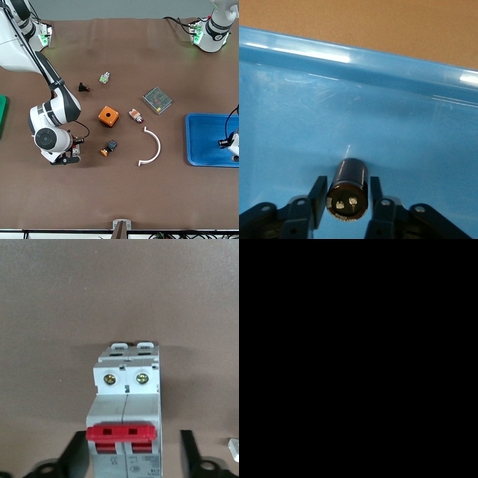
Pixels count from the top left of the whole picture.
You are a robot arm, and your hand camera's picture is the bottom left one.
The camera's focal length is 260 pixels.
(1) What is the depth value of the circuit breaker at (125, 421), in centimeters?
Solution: Around 12.2 cm.
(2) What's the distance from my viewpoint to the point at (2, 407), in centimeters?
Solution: Around 20.8 cm.
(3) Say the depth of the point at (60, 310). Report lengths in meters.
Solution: Around 0.172 m.
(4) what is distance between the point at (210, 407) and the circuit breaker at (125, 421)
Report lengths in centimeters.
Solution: Around 8.8 cm.
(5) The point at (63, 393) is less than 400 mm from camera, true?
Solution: Yes.
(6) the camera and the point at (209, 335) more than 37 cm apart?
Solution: No.
